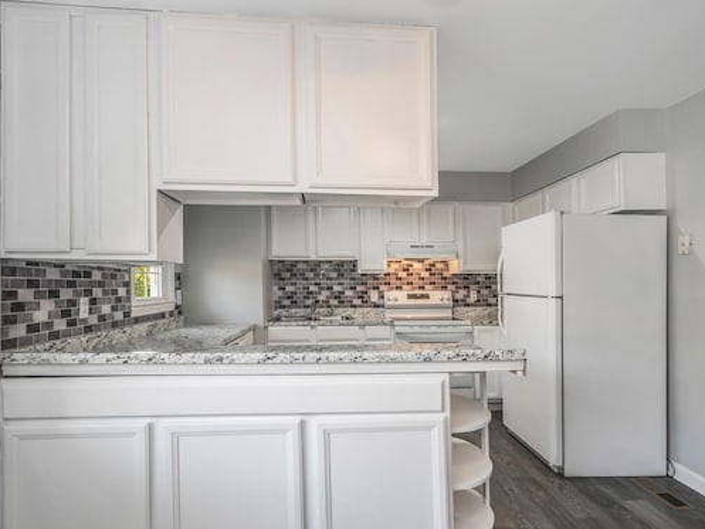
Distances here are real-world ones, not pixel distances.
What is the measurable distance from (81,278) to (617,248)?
126 inches

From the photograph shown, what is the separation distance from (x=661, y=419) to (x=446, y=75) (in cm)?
256

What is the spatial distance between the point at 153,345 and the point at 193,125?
3.56 ft

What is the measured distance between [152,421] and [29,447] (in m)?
0.49

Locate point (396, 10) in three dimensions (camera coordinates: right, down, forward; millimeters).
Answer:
(185, -1068, 1718)

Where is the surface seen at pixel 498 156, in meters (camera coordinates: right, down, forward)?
(1.39, -1.02, 3.85)

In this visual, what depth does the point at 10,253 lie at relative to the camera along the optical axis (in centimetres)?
160

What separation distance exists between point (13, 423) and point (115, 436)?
0.41 meters

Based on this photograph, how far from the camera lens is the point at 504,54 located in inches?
81.5

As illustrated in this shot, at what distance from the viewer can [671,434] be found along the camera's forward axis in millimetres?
2573

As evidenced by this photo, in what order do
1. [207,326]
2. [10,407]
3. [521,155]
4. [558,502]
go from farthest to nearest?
[521,155]
[207,326]
[558,502]
[10,407]

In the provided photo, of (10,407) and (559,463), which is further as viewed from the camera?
(559,463)

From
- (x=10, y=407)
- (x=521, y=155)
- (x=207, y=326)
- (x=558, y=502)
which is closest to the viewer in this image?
(x=10, y=407)

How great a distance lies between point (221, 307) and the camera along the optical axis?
140 inches

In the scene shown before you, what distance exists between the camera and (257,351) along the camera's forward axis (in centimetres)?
167

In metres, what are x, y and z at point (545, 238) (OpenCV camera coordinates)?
(1.30, -0.17, 2.70)

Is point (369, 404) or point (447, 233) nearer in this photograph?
point (369, 404)

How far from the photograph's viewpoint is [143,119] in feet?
5.51

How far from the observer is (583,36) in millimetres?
1924

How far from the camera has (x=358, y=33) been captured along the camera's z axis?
1776 mm

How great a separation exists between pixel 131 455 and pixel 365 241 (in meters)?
3.05

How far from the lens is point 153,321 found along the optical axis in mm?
2787

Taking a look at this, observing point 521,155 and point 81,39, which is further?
point 521,155
